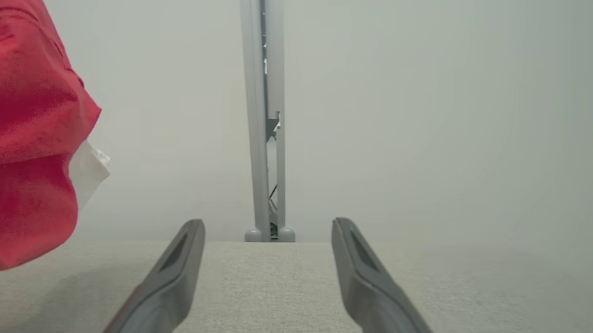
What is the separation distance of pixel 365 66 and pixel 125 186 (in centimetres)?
53.7

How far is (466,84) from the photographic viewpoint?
1.997ft

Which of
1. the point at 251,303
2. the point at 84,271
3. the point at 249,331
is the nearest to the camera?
the point at 249,331

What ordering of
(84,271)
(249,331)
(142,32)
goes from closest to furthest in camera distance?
(249,331) < (84,271) < (142,32)

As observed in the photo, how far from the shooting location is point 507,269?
355 millimetres

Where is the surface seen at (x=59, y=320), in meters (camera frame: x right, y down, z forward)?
(-0.210, 0.136, 0.243)

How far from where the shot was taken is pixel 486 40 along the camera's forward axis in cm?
59.1

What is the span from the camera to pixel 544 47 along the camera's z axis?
0.592 meters

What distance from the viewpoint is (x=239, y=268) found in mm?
337

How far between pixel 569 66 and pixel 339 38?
1.319 ft

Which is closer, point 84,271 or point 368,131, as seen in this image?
point 84,271

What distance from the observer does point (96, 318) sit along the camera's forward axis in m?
0.250

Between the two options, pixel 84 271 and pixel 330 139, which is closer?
pixel 84 271

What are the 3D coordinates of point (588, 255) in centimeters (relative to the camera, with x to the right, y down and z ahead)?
(61.9, 18.9, 69.1)

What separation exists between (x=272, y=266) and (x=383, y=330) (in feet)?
0.967

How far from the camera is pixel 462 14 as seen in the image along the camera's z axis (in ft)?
1.909

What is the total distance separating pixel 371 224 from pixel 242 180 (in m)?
0.289

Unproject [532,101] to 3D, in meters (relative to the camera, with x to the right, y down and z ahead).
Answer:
(0.422, -0.114, 0.614)

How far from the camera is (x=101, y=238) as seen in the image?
0.660 metres

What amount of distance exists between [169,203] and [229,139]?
0.636ft

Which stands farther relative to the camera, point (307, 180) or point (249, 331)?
point (307, 180)

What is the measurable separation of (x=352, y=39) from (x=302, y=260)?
0.415 metres

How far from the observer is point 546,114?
0.618 m
